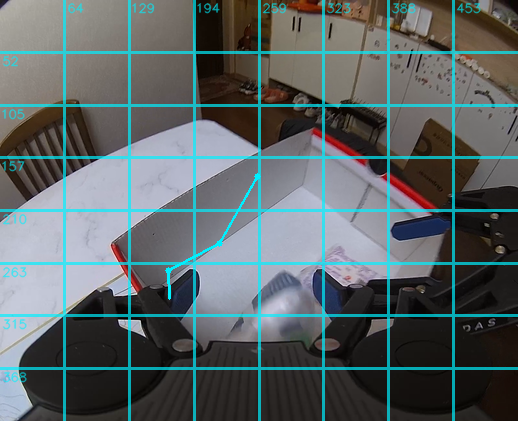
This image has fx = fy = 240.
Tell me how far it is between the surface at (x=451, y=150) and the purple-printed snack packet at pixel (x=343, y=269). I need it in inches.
57.5 inches
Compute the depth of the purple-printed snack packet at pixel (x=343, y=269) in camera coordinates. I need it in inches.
9.5 inches
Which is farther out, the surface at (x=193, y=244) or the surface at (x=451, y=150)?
the surface at (x=451, y=150)
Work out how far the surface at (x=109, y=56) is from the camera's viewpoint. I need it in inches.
27.7 inches
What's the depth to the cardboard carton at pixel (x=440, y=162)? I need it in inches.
46.6 inches
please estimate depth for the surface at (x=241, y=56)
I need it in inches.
93.0 inches
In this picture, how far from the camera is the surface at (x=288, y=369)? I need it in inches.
2.0 inches
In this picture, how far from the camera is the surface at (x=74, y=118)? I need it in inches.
28.6 inches
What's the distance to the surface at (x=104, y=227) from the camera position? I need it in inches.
12.5 inches
